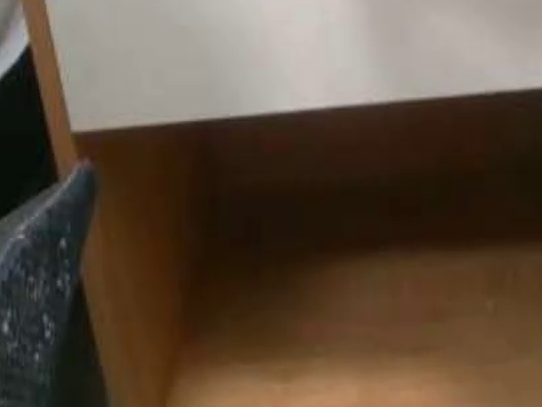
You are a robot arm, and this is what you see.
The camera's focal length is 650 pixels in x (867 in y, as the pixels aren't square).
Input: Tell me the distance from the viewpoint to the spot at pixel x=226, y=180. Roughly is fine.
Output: 72 cm
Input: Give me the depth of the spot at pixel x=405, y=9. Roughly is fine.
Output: 32 cm
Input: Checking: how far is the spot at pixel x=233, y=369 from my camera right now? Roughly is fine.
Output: 55 cm
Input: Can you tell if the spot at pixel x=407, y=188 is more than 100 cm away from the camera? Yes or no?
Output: no
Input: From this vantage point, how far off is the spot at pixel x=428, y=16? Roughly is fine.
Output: 32 cm
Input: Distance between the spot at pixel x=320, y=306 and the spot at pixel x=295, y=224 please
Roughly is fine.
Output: 10 cm
